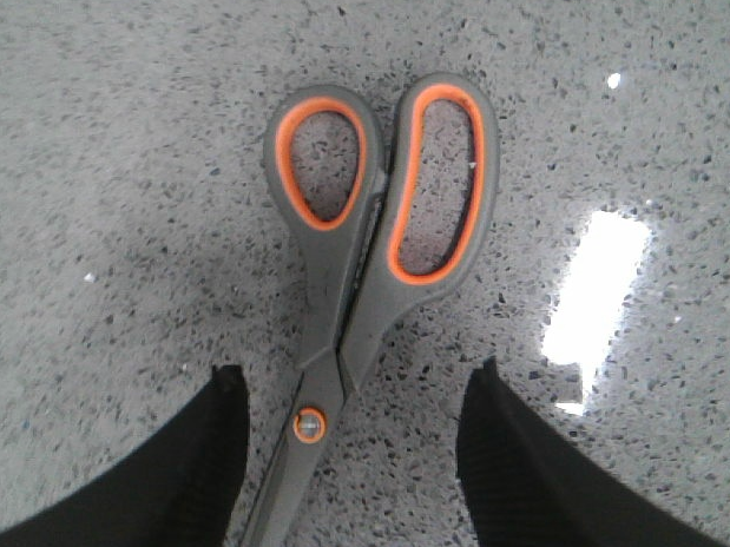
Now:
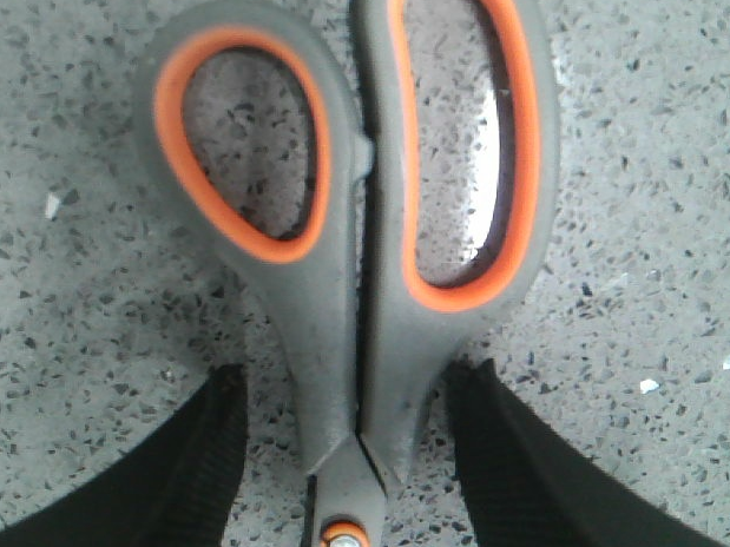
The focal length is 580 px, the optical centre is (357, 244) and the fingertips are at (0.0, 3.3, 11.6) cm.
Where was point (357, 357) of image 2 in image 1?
[349, 301]
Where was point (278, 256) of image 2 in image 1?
[317, 225]
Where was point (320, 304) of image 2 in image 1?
[334, 260]
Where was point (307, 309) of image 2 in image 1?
[326, 260]
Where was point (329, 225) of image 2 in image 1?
[352, 216]
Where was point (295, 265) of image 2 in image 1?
[325, 233]
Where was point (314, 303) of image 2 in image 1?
[331, 258]
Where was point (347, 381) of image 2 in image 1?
[338, 312]
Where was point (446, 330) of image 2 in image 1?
[404, 295]
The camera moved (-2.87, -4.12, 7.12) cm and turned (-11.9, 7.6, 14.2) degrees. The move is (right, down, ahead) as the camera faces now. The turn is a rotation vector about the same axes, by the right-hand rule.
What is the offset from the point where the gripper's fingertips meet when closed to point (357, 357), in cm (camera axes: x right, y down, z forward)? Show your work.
In image 1: (349, 301)
Lens distortion: small
Corrected for the turn = (349, 301) rotated by (11.9, -7.6, -14.2) degrees = (271, 191)
Shift in y = 191 - 357 = -166 px
Pixels from centre = 191 - 244 = -53 px
Depth = (focal length * move down - pixels from centre * move ahead) / shift = (580 * (-4.12) - (-53) * 7.12) / (-166) = (-2389.6 - (-377.36)) / (-166) = -2012.24 / (-166) = 12.1 cm
Right of the camera = (x - centre x) * depth / focal length = (357 - 357) * 12.1 / 580 = 0.0 cm
Down from the camera = (y - centre y) * depth / focal length = (357 - 244) * 12.1 / 580 = 2.4 cm
From the fingertips = (right, down, depth) - fingertips = (0.0, 2.4, 12.1) - (0.0, 3.3, 11.6) = (0.0, -0.9, 0.5) cm
Between the fingers? maybe
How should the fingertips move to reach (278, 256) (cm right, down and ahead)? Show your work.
In image 1: (317, 225)
Lens distortion: small
Corrected for the turn = (317, 225) rotated by (11.9, -7.6, -14.2) degrees = (218, 122)
Shift in y = 122 - 256 = -134 px
Pixels from centre = 122 - 244 = -122 px
Depth = (focal length * move down - pixels from centre * move ahead) / shift = (580 * (-4.12) - (-122) * 7.12) / (-134) = (-2389.6 - (-868.64)) / (-134) = -1520.96 / (-134) = 11.4 cm
Right of the camera = (x - centre x) * depth / focal length = (278 - 357) * 11.4 / 580 = -1.6 cm
Down from the camera = (y - centre y) * depth / focal length = (256 - 244) * 11.4 / 580 = 0.2 cm
From the fingertips = (right, down, depth) - fingertips = (-1.6, 0.2, 11.4) - (0.0, 3.3, 11.6) = (-1.6, -3.1, -0.2) cm
Between the fingers? no
